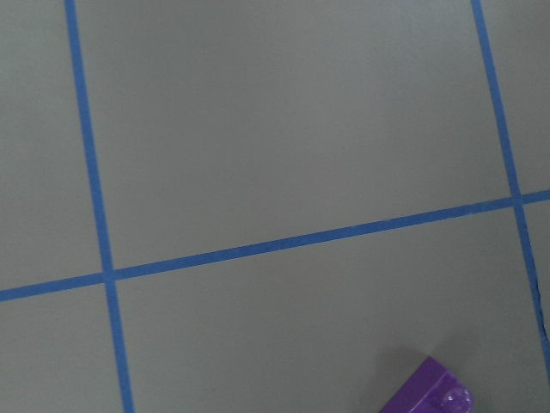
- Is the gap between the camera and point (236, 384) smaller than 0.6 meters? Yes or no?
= Yes
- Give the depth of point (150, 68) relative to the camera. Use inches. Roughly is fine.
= 15
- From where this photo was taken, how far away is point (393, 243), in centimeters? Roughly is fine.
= 39
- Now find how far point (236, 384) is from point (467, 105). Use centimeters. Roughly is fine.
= 35
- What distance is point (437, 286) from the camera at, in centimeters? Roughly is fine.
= 39
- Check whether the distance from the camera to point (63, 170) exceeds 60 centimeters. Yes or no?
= No
